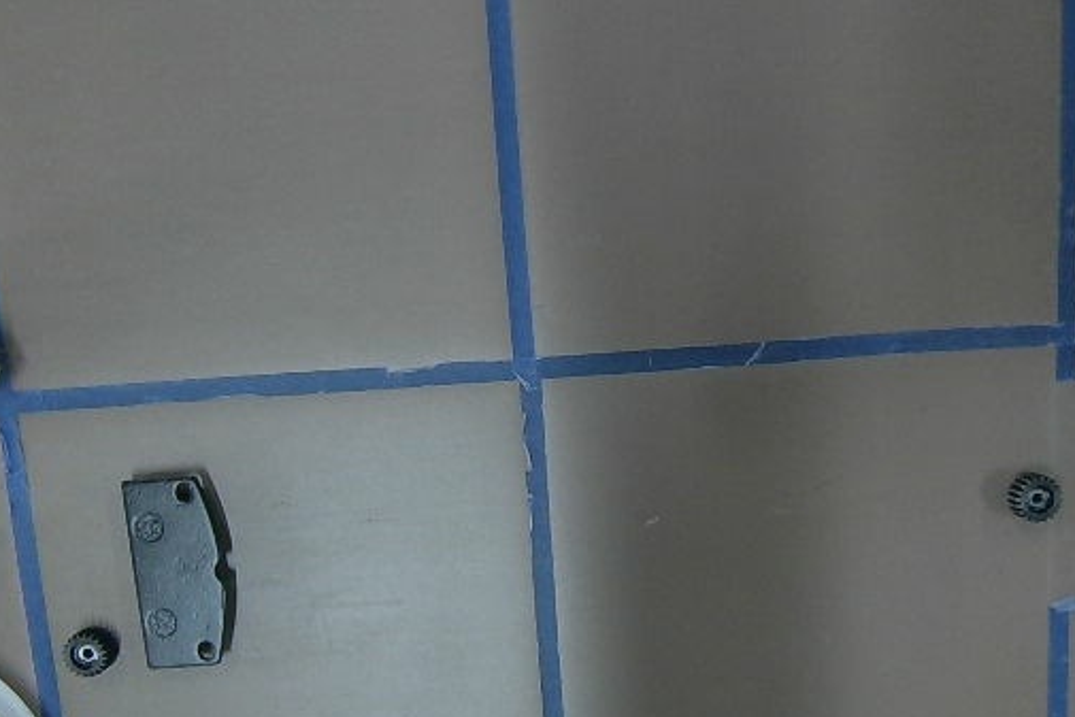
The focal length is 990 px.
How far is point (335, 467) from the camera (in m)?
0.453
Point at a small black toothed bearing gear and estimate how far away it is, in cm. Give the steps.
Pixel: (1035, 494)
Edge pixels: (1007, 497), (1061, 497)
Apparent span = 1061 - 1007 = 54 px
Physical span ≈ 2.3 cm
Depth = focal length * physical span / apparent span = 990 * 2.3 / 54 = 42.2 cm
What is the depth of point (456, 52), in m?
0.423
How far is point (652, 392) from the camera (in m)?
0.446
